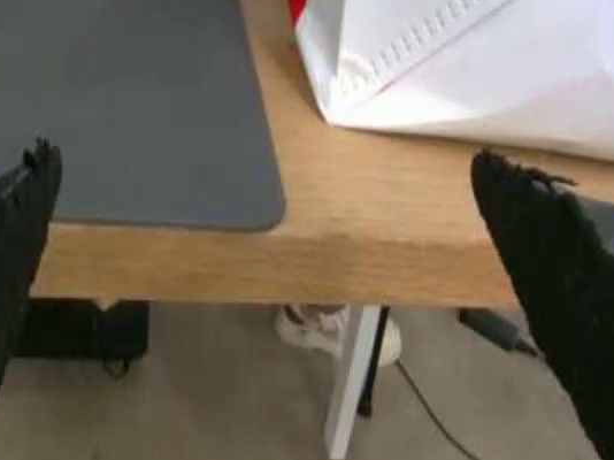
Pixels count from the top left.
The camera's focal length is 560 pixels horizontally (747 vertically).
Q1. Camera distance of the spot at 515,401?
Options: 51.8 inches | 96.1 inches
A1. 51.8 inches

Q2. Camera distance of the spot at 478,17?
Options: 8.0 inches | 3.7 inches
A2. 8.0 inches

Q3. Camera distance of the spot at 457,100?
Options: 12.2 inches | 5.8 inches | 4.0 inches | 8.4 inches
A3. 8.4 inches

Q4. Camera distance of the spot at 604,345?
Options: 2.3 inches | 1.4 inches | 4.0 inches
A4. 4.0 inches

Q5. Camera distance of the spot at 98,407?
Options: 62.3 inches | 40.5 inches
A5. 40.5 inches

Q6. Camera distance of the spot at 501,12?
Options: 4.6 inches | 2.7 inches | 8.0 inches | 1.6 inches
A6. 8.0 inches

